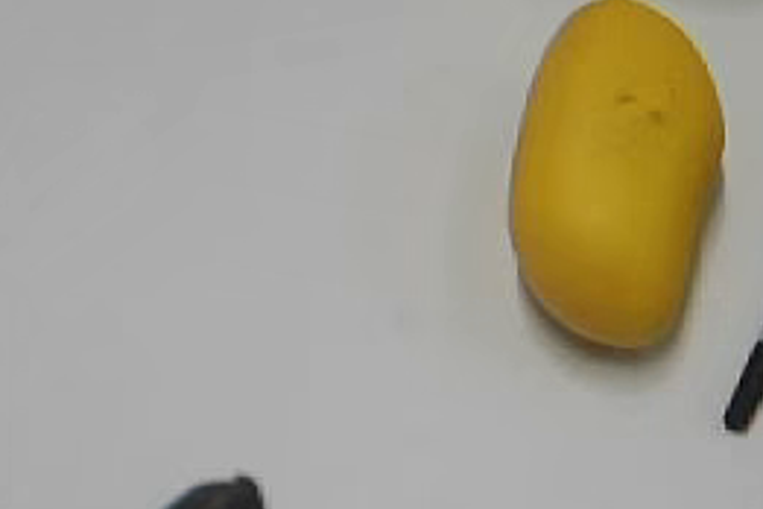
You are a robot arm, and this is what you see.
- With sorted(objs, key=lambda o: -o.x), would the mango appear before or after a detection at the image's centre column?
- before
- To centre the mango in the frame, would a right or left pan of the camera help?
- right
